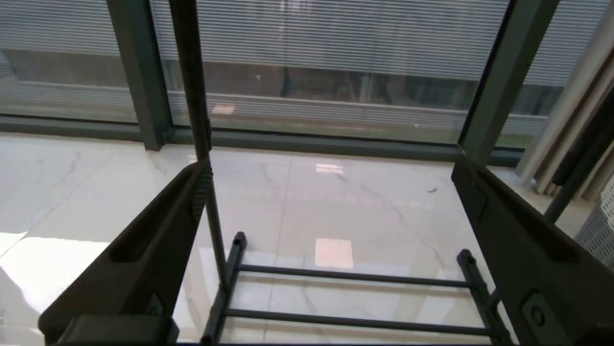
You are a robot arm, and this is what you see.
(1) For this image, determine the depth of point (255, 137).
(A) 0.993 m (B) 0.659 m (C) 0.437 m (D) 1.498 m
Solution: (D)
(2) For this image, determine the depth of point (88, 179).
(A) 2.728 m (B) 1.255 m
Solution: (B)
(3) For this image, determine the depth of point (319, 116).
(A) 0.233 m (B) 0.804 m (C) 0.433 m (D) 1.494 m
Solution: (D)
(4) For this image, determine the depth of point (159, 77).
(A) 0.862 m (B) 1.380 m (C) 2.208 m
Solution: (B)
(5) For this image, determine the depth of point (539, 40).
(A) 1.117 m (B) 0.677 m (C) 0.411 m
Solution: (A)
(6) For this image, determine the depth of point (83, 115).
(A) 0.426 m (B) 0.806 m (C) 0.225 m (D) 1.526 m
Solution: (D)
